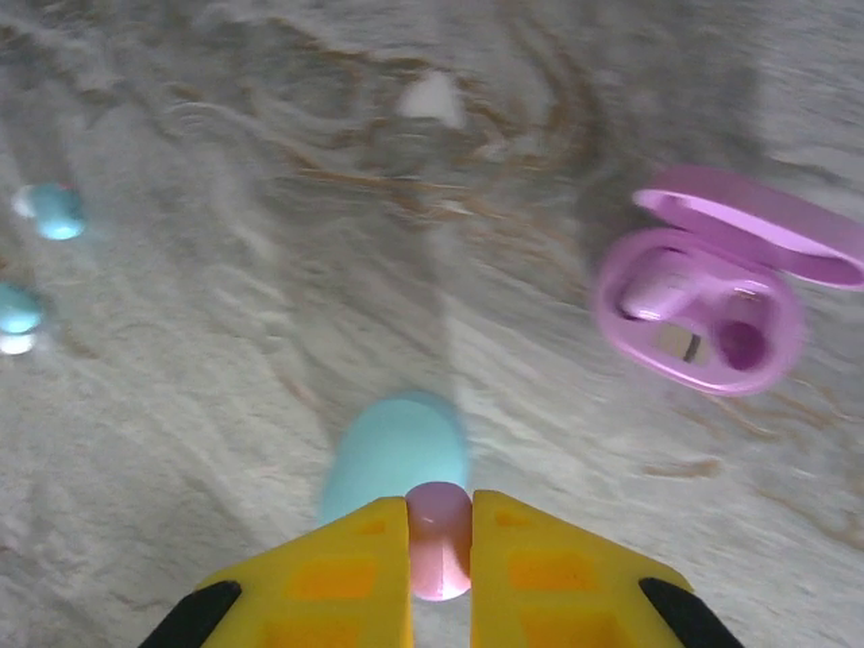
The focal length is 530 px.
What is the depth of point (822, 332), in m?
0.163
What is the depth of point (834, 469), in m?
0.164
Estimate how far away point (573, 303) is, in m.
0.175
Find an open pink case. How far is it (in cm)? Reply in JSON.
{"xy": [702, 304], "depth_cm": 15.0}
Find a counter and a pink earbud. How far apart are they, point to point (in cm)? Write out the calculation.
Counter: pixel (270, 378), depth ≈ 19.5 cm
Pink earbud: pixel (439, 556), depth ≈ 8.9 cm
Gap in the image plane ≈ 6.4 cm
Depth gap = 19.5 − 8.9 = 10.6 cm
Distance = √(gap in the image plane² + depth gap²) = √(6.4² + 10.6²) = 12.4 cm
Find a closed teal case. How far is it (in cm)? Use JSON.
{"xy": [392, 458], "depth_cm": 16.1}
